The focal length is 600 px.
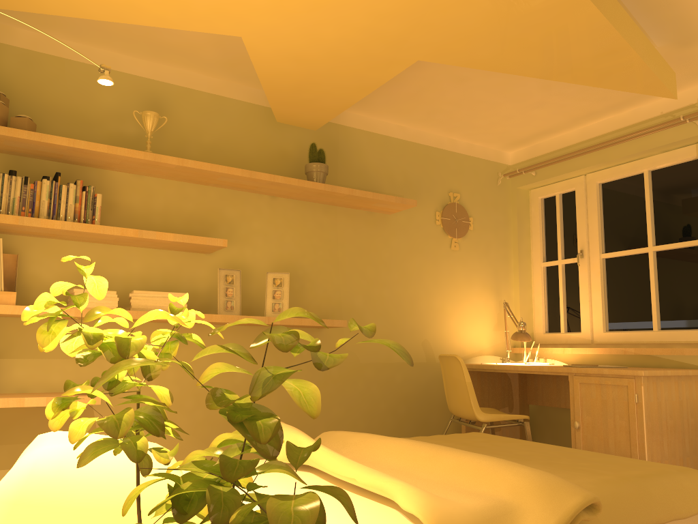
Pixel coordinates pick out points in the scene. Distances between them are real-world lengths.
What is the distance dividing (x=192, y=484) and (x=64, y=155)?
277 cm

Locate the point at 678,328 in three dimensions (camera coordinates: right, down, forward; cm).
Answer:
(205, 41, 377)

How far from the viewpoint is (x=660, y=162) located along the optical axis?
3.94m

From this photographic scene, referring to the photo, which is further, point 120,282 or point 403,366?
point 403,366

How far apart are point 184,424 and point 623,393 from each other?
7.65ft

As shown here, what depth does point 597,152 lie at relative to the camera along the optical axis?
13.8 ft

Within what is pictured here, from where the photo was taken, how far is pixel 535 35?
103 inches

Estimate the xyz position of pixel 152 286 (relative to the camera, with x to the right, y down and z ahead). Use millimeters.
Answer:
(-1067, 135, 3281)

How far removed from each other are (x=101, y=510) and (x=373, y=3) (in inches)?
79.2

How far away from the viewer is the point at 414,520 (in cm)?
149

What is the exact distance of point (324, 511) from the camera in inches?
21.4

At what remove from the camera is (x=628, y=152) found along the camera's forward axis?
400 cm

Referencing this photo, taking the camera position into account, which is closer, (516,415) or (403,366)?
(516,415)

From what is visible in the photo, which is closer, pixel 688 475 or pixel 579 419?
pixel 688 475

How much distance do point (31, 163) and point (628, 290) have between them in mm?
3699

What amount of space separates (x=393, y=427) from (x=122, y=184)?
2265 mm

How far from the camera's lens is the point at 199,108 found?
3545 mm

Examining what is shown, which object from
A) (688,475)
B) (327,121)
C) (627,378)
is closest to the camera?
(688,475)

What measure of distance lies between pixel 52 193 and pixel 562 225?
3.48 m

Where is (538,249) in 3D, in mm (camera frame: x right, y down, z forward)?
(1482, -99, 4737)

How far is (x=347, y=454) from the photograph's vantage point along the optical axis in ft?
7.21

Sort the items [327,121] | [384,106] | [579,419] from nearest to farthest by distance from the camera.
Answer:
[579,419] → [327,121] → [384,106]

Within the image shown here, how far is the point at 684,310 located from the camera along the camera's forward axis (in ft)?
12.3
